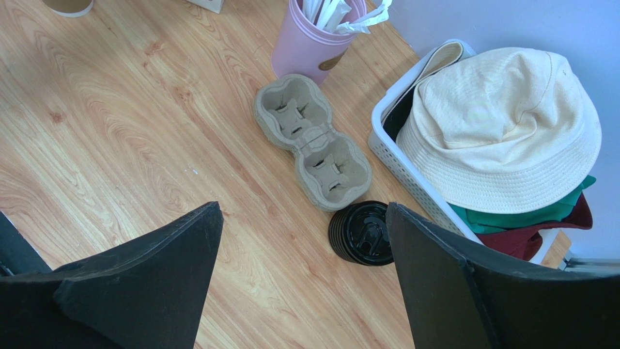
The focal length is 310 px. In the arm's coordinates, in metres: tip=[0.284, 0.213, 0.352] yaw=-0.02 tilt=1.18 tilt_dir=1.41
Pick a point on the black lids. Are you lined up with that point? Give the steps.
Black lids: pixel (362, 233)
Going straight down, the gripper lands at: (236, 245)
Error right in the image ≈ 0.164 m
Error up in the image ≈ 0.014 m
Image right, in the arm's axes = (cos(yaw), sin(yaw)) = (cos(-0.02), sin(-0.02)) = (1.000, -0.020)
Image up, in the arm's axes = (-sin(yaw), cos(yaw)) = (0.020, 1.000)
Move = error right × image right + error up × image up = 0.164 × (1.000, -0.020) + 0.014 × (0.020, 1.000) = (0.164, 0.011) m
New position = tip + move = (0.284, 0.213) + (0.164, 0.011) = (0.448, 0.224) m
Length of the move = √(0.164² + 0.011²) = 0.164 m
Lined up (within 0.02 m)? 0.164 ≥ 0.02, so no
